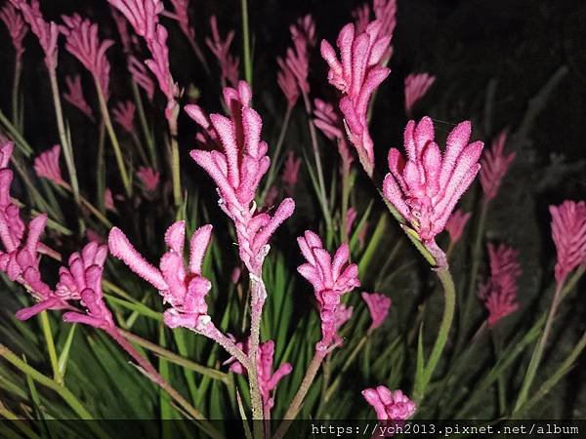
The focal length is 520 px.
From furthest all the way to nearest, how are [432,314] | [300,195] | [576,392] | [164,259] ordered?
[300,195] > [432,314] > [576,392] > [164,259]

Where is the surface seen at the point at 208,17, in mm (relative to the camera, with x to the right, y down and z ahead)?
(-222, -532, 1365)

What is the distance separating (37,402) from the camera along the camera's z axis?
0.55 metres

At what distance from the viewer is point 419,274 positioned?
104 centimetres

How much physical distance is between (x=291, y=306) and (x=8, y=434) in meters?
0.43

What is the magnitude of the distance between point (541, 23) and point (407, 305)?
630 mm

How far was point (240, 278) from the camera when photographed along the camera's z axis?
0.70 meters

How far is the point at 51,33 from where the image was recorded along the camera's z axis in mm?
652

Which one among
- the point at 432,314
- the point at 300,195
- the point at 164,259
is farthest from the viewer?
the point at 300,195

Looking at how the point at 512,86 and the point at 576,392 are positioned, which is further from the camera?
the point at 512,86

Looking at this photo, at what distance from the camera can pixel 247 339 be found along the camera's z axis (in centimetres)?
52

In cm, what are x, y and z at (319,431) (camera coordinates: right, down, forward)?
(3, 28, 67)

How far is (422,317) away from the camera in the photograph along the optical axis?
0.89m

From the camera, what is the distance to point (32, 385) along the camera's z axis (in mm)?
538

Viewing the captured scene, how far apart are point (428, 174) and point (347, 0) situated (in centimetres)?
113

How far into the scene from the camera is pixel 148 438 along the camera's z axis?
0.70 meters

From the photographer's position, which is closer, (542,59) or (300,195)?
(542,59)

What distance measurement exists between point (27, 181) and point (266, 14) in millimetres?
828

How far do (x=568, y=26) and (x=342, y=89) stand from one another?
84cm

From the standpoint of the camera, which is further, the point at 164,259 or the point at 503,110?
the point at 503,110

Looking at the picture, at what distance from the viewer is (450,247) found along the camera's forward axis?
83 centimetres

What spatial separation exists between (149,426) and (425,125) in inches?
22.5

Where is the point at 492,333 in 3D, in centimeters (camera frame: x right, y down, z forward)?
(34, 19, 88)
